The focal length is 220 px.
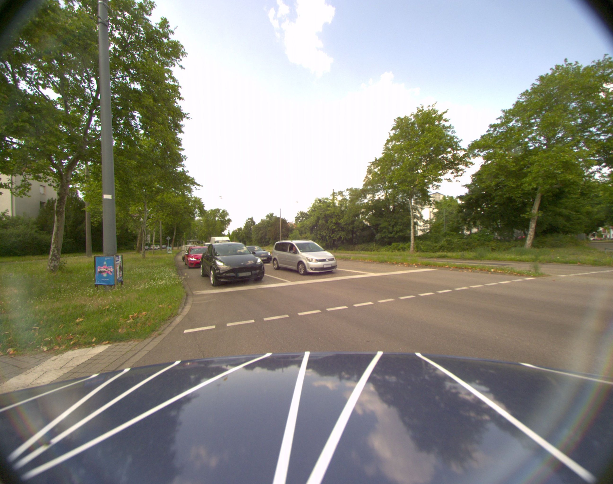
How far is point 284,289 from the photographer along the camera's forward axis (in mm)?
7676

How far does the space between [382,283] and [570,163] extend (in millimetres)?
15293

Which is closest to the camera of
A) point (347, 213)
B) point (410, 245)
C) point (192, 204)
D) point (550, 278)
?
point (550, 278)

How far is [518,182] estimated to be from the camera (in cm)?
1763

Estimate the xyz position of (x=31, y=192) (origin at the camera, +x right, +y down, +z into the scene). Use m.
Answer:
(-16.24, -3.02, 12.63)

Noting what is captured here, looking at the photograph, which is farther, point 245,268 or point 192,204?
point 192,204

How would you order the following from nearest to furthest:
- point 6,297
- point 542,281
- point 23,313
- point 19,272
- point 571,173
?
point 23,313 < point 6,297 < point 542,281 < point 19,272 < point 571,173

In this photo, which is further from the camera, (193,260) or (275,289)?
(193,260)

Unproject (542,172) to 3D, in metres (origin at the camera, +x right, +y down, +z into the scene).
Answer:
(14.88, -4.55, 13.62)

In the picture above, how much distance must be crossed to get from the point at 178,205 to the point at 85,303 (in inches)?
1352

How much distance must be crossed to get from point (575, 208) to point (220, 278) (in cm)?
3913

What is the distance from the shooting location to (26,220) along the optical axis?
28.7 m

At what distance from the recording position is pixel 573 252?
18394mm

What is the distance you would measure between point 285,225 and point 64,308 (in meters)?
60.9

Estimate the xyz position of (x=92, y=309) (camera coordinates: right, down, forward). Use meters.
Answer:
(-4.96, 1.51, 4.95)

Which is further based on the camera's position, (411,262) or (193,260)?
(193,260)

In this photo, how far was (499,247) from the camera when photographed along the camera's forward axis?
21768 mm

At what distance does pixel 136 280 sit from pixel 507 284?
14250mm

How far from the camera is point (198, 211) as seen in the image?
38.9 metres

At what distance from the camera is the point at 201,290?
26.2ft

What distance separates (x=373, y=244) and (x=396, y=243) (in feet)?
9.61

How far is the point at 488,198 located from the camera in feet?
80.0

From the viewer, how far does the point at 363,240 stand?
33.0 meters
